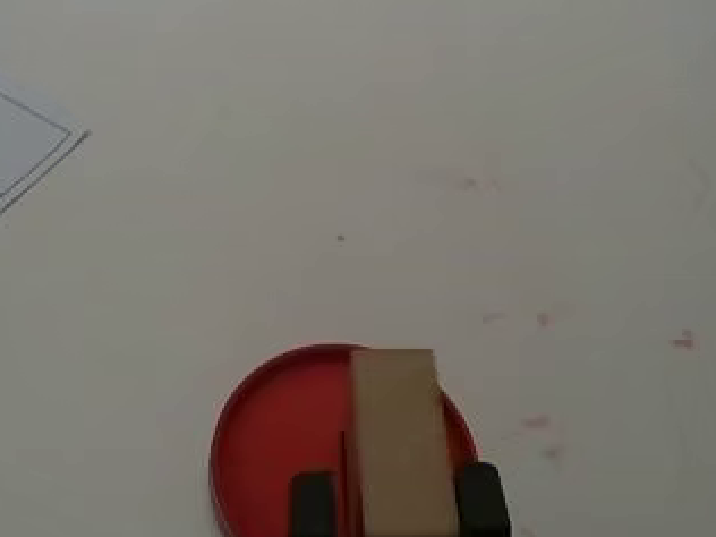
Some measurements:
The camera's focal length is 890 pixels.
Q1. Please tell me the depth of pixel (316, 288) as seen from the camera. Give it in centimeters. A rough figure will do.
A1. About 26 centimeters.

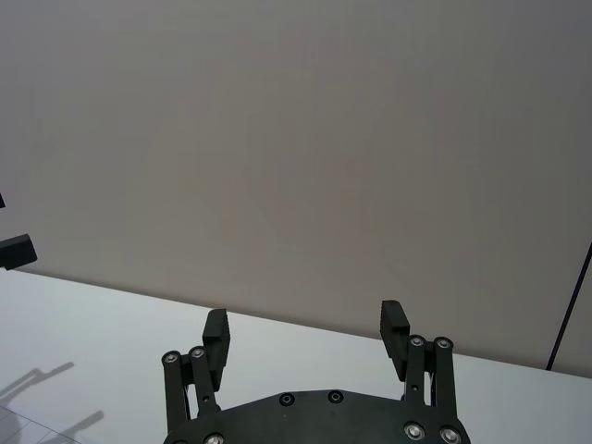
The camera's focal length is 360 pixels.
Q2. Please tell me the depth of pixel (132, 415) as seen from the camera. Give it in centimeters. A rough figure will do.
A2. About 33 centimeters.

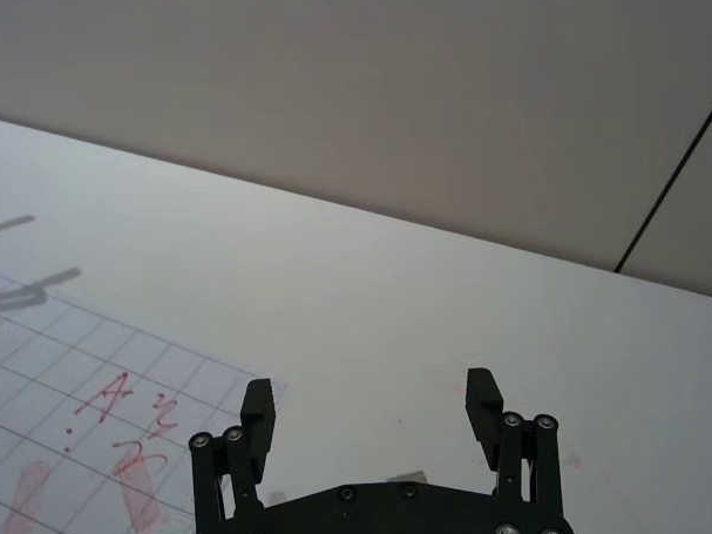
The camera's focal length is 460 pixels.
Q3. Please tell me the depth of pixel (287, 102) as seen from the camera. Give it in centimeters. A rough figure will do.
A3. About 44 centimeters.

